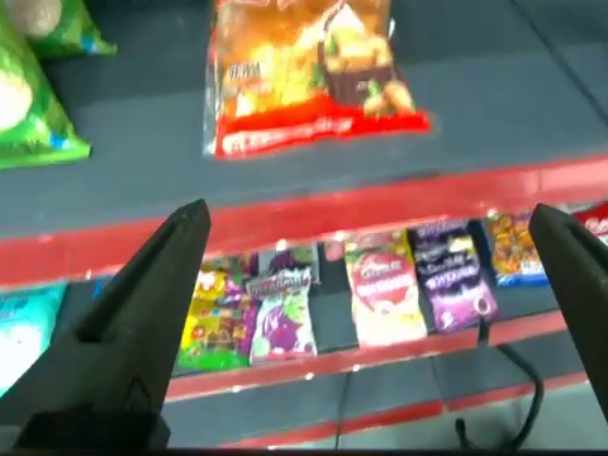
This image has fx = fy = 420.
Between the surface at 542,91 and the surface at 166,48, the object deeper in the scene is the surface at 166,48.
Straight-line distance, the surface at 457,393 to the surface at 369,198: 86.0 cm.
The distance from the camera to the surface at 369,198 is 32.5 cm.
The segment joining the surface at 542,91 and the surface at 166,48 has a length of 37.7 cm.
